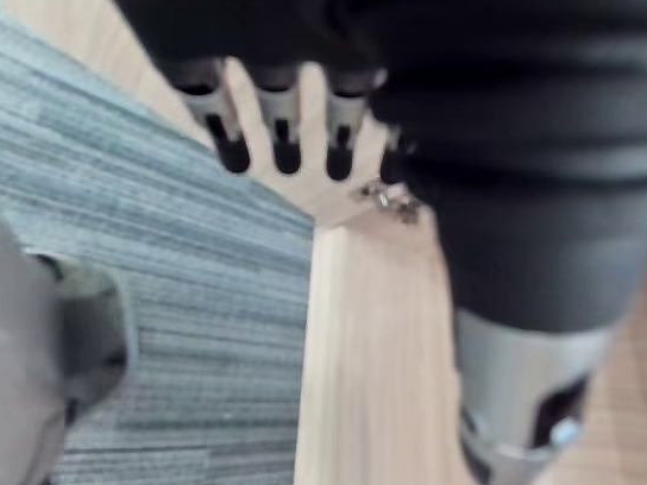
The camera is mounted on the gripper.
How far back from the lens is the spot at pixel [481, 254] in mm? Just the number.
49
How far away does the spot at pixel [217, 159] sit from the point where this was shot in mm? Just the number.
514
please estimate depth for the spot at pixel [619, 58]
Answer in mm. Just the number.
33
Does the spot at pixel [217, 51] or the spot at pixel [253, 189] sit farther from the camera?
spot at pixel [253, 189]
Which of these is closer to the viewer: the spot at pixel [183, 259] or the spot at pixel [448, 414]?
spot at pixel [183, 259]
